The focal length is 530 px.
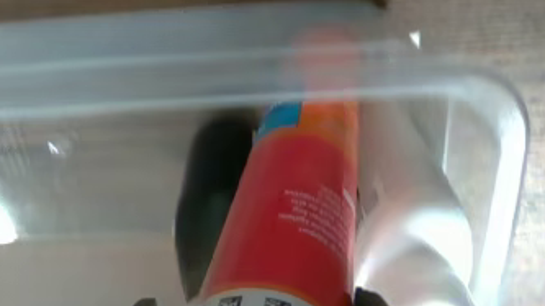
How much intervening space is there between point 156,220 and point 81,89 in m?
0.076

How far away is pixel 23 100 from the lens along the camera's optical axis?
8.91 inches

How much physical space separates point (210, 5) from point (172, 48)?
2.4 centimetres

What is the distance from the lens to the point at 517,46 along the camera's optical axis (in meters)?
0.218

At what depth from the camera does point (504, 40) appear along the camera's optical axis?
21.6 cm

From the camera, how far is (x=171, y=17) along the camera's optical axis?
0.209m

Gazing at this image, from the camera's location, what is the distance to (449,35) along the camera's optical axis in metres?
0.215

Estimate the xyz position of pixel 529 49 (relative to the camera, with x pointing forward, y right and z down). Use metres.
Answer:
(0.219, 0.103, -0.042)

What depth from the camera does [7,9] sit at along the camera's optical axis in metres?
0.205

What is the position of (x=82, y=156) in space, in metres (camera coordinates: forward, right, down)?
(0.242, -0.089, 0.002)

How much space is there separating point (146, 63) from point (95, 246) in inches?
4.23

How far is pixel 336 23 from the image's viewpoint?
0.684ft

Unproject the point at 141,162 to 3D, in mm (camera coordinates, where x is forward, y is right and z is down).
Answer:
(244, -61, 5)

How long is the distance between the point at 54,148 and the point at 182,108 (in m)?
0.064

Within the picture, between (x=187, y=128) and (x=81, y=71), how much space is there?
0.170 ft

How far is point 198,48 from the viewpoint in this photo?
8.48 inches

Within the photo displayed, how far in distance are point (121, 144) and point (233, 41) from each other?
72mm

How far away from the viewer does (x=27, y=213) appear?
0.848 ft
